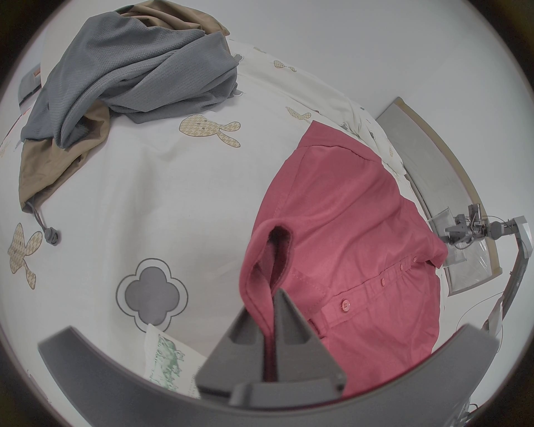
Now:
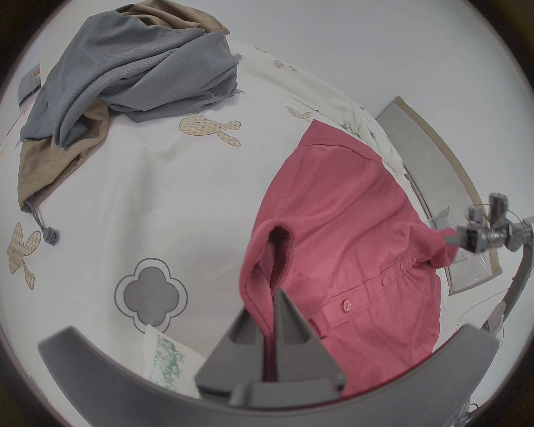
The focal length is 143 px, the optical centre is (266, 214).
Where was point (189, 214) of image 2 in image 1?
[190, 214]
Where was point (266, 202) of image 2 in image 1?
[265, 202]
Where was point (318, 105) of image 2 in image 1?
[318, 105]
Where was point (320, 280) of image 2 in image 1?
[319, 280]
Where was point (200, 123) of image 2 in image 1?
[200, 124]
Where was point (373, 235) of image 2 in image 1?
[372, 235]
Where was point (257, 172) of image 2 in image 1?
[257, 173]
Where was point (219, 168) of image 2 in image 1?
[219, 169]
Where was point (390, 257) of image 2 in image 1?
[389, 257]
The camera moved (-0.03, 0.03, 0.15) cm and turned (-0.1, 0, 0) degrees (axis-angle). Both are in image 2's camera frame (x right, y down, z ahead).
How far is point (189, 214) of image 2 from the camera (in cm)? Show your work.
In image 1: (190, 214)
Lens distortion: too large to triangulate
Depth ~ 10.3 cm
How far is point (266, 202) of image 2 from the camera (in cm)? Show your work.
In image 1: (265, 202)
Lens distortion: small
With the camera's turn undone = (265, 202) rotated by (0.1, 0, 0) degrees = (265, 202)
Shift in x = 265 - 266 = -1 px, too small to triangulate
Depth ~ 13.1 cm
